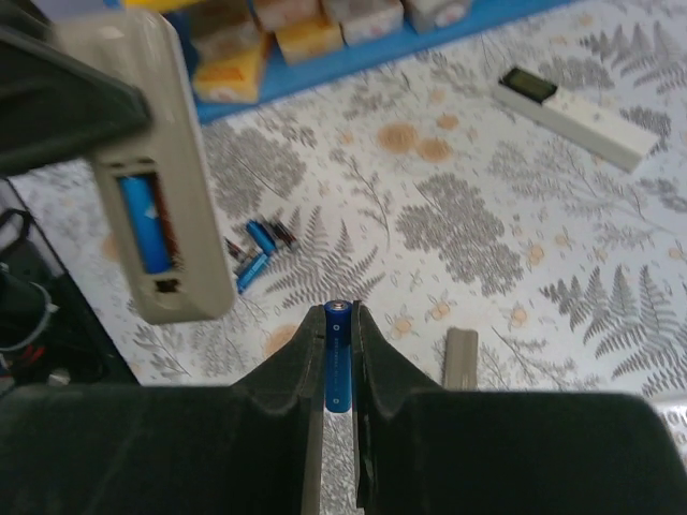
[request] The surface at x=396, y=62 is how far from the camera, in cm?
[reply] 47.8cm
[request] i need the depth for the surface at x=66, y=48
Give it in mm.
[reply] 158mm
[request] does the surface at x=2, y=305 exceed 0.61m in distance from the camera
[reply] no
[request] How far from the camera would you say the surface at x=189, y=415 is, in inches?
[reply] 1.3in
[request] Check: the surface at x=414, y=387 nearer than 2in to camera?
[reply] no
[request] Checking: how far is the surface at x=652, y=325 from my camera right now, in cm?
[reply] 32.3cm
